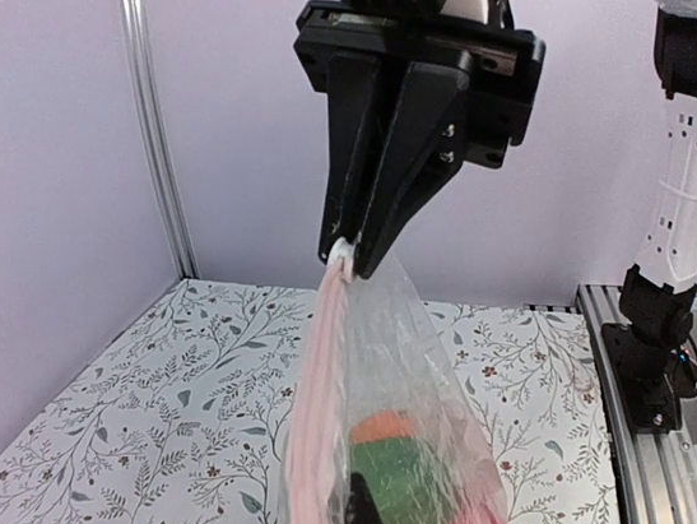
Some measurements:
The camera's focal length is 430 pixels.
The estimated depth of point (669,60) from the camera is 297 mm.
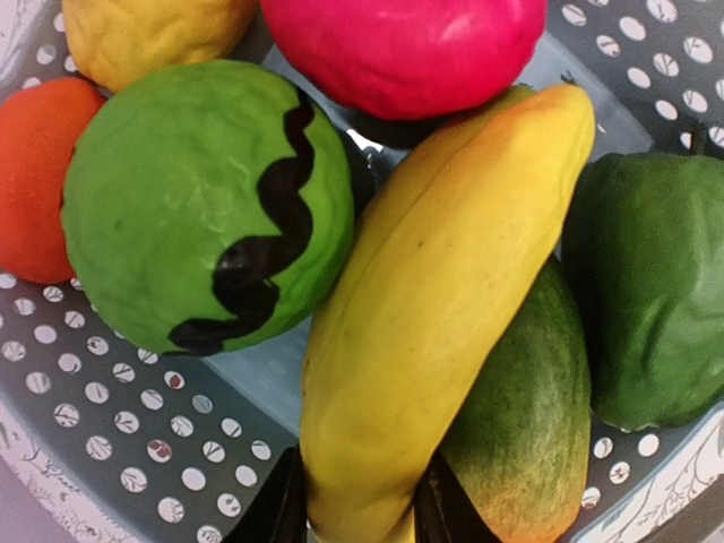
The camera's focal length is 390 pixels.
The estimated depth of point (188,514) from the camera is 96 mm.
